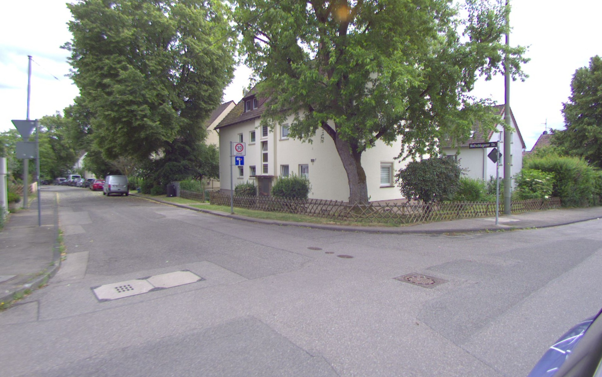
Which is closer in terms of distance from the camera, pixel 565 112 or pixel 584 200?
pixel 584 200

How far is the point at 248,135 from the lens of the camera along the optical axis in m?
27.7

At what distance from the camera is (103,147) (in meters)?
29.6

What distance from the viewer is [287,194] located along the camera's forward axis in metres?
16.9

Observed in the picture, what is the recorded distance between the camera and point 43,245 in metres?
7.68

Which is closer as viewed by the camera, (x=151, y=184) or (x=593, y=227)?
(x=593, y=227)

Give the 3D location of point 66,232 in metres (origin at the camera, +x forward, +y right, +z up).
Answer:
(10.43, -7.46, -1.33)

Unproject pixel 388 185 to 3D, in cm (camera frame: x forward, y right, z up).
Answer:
(1992, 523, 18)

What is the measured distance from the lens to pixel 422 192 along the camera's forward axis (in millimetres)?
12987

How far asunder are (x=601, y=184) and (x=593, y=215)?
43.5 ft

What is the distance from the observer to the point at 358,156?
48.8 feet

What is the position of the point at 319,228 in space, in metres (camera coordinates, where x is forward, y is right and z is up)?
(10.54, 0.57, -1.23)

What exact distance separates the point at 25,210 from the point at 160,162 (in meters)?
12.7

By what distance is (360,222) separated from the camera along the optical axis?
11624 millimetres

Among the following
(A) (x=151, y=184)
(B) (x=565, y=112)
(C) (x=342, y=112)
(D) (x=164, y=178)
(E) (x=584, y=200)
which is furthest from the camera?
(B) (x=565, y=112)

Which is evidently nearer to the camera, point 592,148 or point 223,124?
point 223,124

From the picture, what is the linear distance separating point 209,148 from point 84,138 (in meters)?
23.7

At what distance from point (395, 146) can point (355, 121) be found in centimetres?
766

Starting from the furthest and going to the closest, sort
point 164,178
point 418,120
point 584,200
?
point 164,178
point 584,200
point 418,120

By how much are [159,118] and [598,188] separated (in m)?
34.1

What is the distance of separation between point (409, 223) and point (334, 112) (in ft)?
15.5

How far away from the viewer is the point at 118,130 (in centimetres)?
2341

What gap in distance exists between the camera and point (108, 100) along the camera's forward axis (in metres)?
22.3
